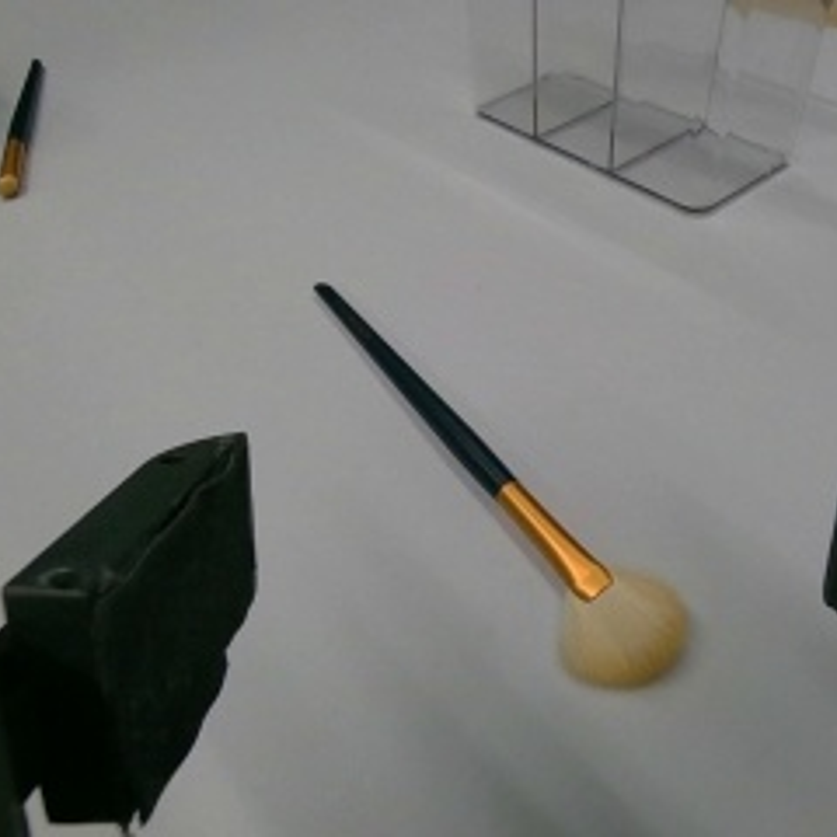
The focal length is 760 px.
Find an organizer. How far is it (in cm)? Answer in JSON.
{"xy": [650, 85], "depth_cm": 26.4}
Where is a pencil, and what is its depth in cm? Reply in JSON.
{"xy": [19, 141], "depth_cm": 34.2}
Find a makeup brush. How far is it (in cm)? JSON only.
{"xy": [622, 622], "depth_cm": 16.3}
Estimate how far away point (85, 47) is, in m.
0.43
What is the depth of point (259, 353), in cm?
23.7
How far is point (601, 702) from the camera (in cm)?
15.4
